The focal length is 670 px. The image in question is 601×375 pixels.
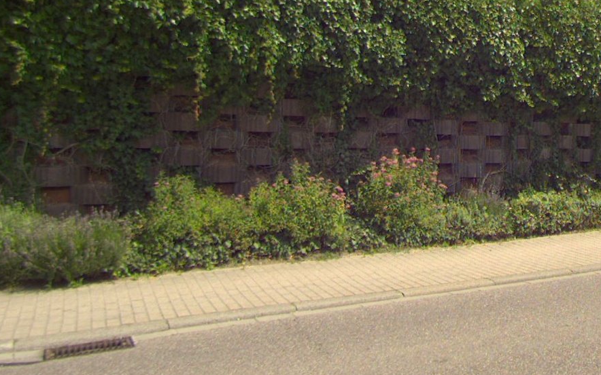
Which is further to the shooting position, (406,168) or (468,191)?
(468,191)

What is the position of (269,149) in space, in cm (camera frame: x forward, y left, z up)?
(875, 36, 47)

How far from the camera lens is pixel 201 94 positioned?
27.7 feet

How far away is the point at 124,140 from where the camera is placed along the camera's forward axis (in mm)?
8257

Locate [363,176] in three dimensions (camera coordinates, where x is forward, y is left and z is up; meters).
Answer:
(9.06, -0.84, 0.13)

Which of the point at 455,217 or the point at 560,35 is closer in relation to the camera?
the point at 455,217

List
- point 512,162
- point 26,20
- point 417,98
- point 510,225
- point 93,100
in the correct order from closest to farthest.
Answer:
point 26,20, point 93,100, point 510,225, point 417,98, point 512,162

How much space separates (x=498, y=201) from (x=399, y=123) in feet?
5.72

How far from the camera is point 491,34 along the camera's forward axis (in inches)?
348

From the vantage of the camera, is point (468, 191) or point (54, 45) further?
point (468, 191)

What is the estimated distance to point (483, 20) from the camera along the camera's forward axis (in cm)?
886

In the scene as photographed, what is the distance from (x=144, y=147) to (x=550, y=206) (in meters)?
5.19

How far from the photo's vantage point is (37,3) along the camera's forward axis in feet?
24.1

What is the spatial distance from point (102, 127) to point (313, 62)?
2.50m

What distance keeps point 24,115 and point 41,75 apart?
493 mm

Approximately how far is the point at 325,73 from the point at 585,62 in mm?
4099

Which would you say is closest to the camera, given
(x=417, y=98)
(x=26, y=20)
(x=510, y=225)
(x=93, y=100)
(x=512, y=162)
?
(x=26, y=20)

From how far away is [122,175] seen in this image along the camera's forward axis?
326 inches

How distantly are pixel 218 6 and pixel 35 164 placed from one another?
254 centimetres

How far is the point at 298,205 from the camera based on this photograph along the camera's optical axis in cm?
783

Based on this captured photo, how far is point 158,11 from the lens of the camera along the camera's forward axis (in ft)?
24.9

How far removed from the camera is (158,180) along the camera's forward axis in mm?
7530

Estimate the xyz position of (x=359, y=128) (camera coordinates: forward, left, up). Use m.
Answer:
(9.12, -0.80, 0.76)
